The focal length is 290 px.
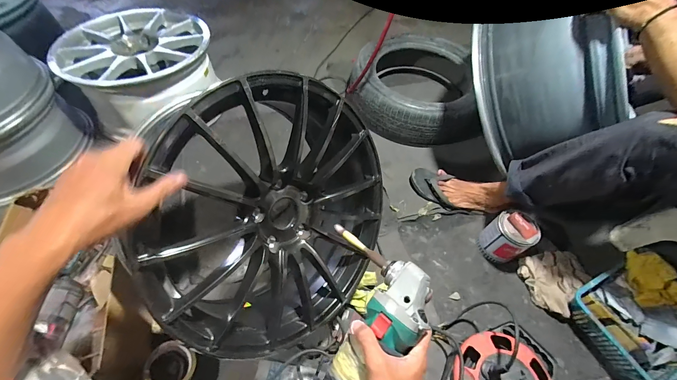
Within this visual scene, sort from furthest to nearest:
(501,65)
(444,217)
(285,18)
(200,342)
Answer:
(285,18) > (444,217) > (501,65) > (200,342)

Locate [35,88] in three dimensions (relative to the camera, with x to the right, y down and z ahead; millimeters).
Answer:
(-866, -292, 838)

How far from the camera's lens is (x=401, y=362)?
34.7 cm

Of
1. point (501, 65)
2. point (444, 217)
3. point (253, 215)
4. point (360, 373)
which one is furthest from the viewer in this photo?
point (444, 217)

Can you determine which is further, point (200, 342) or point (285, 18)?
point (285, 18)

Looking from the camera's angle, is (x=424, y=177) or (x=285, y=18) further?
(x=285, y=18)

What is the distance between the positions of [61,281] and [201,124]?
2.045 ft

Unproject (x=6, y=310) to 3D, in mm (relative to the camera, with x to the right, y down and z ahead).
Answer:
(-263, 96, 232)

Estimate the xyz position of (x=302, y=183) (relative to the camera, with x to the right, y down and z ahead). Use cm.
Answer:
(-6.9, -1.2, 55.7)

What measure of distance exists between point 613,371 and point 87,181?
106.1 centimetres

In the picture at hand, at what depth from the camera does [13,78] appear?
0.803 metres

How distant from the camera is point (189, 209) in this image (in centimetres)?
92.5

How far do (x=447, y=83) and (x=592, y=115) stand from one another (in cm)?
73.5

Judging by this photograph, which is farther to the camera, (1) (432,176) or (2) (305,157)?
(1) (432,176)

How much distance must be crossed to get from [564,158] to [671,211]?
1.288 feet

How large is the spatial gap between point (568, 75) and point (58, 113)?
1.428 metres

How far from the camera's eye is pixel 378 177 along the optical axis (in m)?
0.671

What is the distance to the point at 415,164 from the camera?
1015mm

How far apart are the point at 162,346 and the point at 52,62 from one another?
2.909 ft

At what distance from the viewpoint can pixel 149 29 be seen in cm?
101.8

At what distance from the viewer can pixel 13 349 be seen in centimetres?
23.8

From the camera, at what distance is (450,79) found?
126.6cm

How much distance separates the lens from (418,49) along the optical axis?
1221 millimetres
